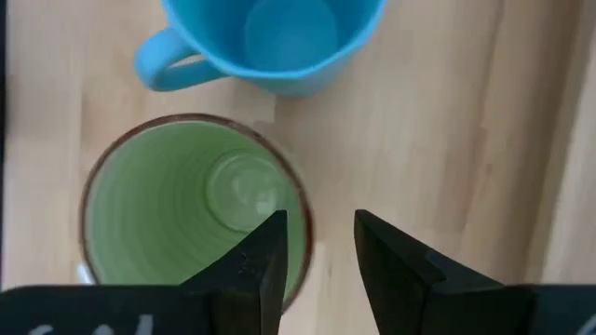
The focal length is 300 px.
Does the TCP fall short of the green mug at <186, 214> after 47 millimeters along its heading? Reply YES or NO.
YES
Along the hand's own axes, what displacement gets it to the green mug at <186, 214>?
left 0.08 meters, then down 0.03 meters, then forward 0.06 meters
